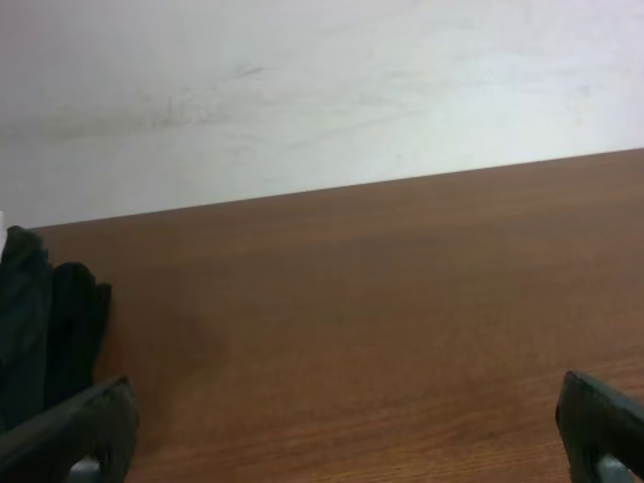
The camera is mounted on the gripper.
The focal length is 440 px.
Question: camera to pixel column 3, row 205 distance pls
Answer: 61.9 cm.

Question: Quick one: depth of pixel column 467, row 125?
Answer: 59.6 cm.

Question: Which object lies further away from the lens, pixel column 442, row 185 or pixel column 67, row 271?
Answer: Pixel column 442, row 185.

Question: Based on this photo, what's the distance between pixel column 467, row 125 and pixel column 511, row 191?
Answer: 11.6 cm.

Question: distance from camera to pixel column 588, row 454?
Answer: 8.1 cm.

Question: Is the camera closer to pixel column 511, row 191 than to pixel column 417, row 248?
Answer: Nope.

